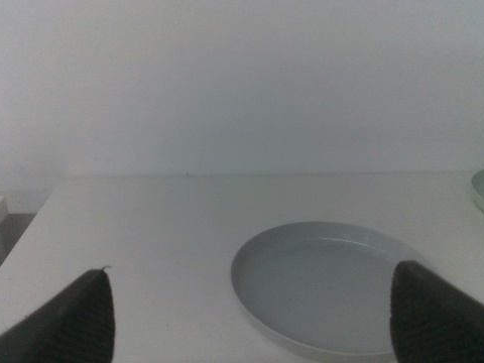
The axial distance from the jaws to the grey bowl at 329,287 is 0.24 m.
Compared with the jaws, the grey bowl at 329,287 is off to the right.
